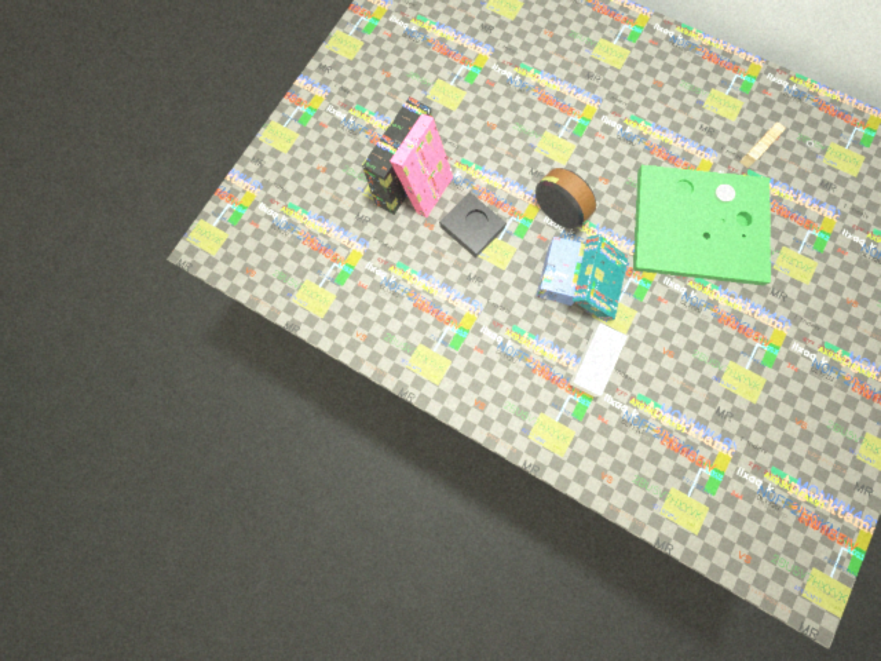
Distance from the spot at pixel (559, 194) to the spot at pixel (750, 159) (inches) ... 12.3 inches
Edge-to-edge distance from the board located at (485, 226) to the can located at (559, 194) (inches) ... 2.2 inches
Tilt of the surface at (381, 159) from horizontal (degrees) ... 0 degrees
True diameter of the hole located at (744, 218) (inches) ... 0.9 inches
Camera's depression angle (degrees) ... 78 degrees
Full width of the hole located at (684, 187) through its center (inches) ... 1.0 inches
